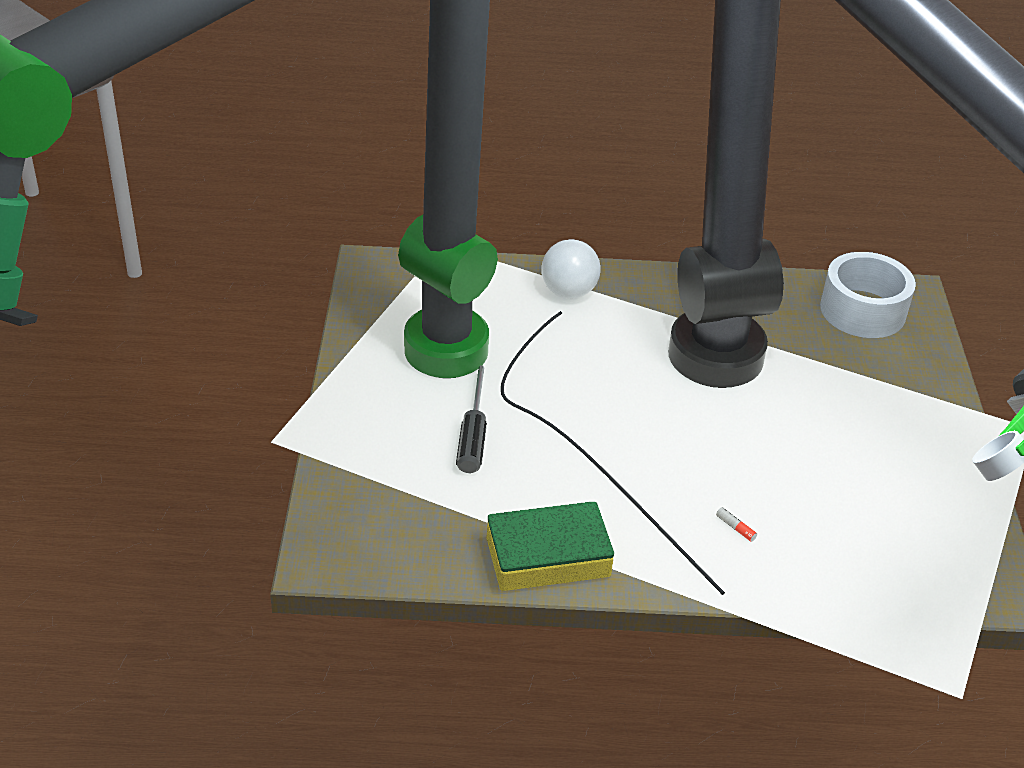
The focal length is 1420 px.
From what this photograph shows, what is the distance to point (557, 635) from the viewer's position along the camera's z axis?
219.7cm

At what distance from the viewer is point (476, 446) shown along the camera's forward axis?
4.582 ft

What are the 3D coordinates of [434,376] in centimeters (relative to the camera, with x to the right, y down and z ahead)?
(-8.2, -0.8, 150.1)

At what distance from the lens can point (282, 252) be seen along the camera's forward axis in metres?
2.902

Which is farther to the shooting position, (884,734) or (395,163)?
(395,163)

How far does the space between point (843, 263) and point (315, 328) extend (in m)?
1.343

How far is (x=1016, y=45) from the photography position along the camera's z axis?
12.192ft

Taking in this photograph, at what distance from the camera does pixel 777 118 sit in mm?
3386

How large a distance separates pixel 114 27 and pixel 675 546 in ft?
2.232

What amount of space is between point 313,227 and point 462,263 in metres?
1.619

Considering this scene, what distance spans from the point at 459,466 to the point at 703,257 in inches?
12.87

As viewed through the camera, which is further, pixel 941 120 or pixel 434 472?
pixel 941 120

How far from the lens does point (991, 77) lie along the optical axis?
1148 mm

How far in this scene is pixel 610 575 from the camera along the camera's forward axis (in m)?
1.307

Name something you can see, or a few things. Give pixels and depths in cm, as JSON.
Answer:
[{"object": "sponge", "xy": [549, 545], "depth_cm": 129.1}]

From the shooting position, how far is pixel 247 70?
3.445m

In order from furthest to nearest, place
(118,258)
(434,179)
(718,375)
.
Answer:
(118,258) > (718,375) > (434,179)

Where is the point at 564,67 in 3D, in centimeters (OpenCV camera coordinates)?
(13.0, -78.5, 352.4)
